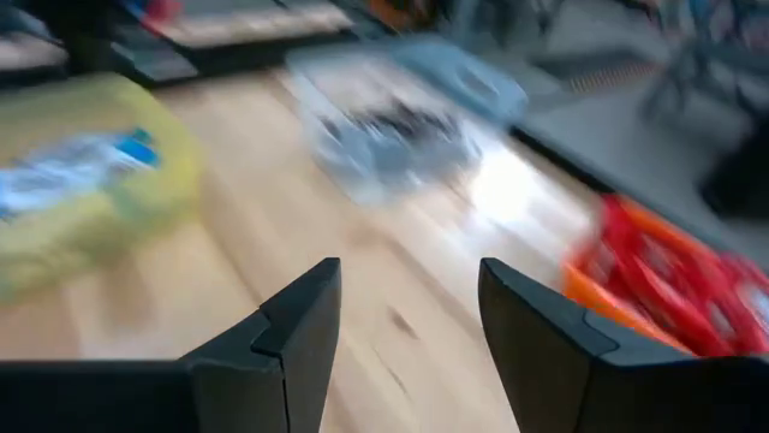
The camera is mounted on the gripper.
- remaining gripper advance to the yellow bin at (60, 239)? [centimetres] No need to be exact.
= 13
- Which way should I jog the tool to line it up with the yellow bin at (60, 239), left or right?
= left
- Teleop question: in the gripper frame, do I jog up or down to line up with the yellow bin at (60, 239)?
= down
